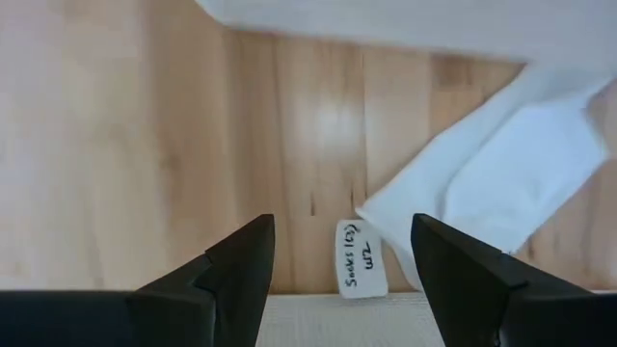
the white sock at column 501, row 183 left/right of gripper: right
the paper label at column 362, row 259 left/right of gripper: right
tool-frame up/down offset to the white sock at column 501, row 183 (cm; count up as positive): -2.4
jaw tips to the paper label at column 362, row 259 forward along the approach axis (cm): 7.1
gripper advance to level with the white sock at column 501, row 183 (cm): 10.2
